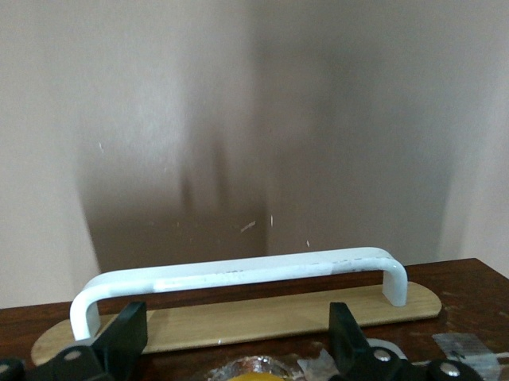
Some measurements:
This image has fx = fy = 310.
In a straight line, how far is the white handle from the fingertips?
1) 0.046 metres
2) 0.026 metres
3) 0.139 metres
4) 0.080 metres
-> 1) 0.046 metres
